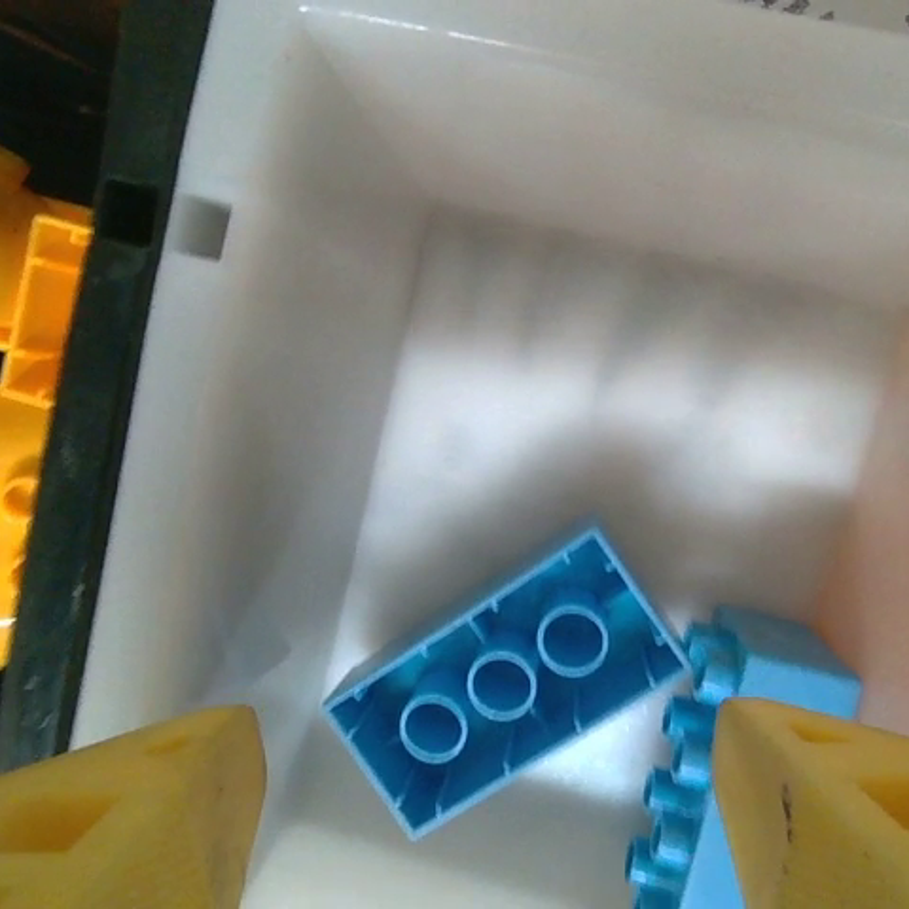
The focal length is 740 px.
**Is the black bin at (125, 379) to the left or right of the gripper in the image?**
Left

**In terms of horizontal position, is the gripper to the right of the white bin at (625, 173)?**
Nope

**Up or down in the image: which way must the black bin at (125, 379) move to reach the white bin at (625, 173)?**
Up

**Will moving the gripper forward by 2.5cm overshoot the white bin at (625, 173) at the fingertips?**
Nope

